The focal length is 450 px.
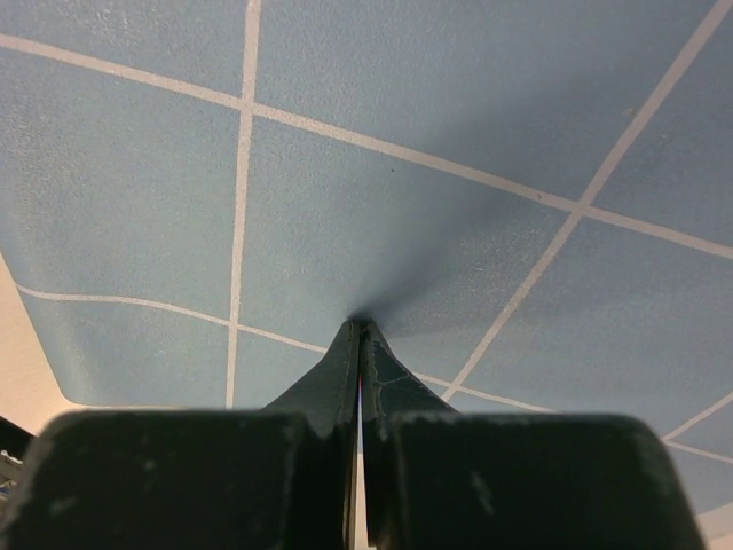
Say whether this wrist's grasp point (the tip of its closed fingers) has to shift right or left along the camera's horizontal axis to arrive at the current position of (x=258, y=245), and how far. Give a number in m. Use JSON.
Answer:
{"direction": "left", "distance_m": 0.030}

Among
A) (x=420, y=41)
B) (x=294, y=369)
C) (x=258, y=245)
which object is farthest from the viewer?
(x=294, y=369)

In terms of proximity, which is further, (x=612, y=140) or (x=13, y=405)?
(x=13, y=405)

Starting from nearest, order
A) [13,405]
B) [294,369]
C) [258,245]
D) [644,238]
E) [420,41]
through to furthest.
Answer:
[420,41] < [644,238] < [258,245] < [294,369] < [13,405]

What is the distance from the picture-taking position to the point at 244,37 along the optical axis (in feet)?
0.30

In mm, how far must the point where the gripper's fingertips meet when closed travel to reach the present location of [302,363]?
32

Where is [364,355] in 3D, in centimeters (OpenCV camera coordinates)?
(0.0, 2.0, 11.1)

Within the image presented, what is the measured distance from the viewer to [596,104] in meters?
0.09

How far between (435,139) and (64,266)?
5.10 inches

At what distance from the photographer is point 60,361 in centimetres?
18.8

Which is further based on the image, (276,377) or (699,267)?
(276,377)

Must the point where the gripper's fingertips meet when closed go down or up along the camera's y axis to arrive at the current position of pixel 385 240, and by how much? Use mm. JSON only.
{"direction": "up", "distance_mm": 27}

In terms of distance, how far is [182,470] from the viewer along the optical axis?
31mm

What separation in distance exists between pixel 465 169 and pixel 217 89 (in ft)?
0.20

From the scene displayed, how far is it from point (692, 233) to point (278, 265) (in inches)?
4.29

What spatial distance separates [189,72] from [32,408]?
0.23 metres

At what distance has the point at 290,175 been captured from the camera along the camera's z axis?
4.45 inches

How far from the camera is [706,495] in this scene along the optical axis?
0.19m

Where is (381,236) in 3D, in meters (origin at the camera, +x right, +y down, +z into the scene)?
(0.004, -0.011, 0.122)

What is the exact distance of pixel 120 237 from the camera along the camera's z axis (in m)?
0.14

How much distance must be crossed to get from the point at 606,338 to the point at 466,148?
7.8 cm

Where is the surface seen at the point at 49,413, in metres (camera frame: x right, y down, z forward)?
(-0.169, 0.073, 0.236)

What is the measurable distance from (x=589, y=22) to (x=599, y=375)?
0.360 ft

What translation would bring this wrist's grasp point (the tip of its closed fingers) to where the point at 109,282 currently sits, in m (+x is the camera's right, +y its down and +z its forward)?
(-0.086, -0.015, 0.002)

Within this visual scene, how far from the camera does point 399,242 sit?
0.12 metres

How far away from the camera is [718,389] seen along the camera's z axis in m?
0.14

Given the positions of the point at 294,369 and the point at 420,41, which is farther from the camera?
the point at 294,369
